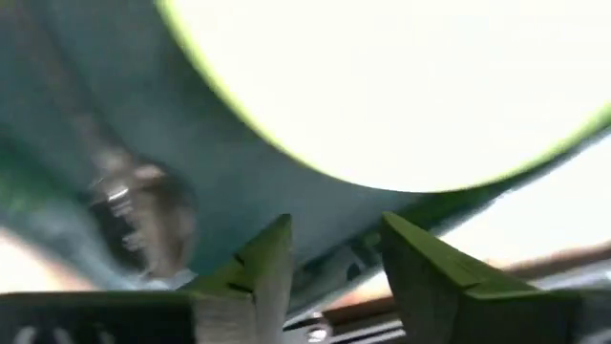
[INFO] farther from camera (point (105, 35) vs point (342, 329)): point (342, 329)
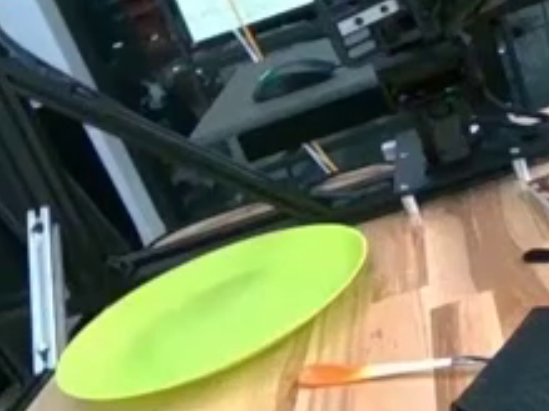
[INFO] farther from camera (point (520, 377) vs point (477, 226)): point (477, 226)
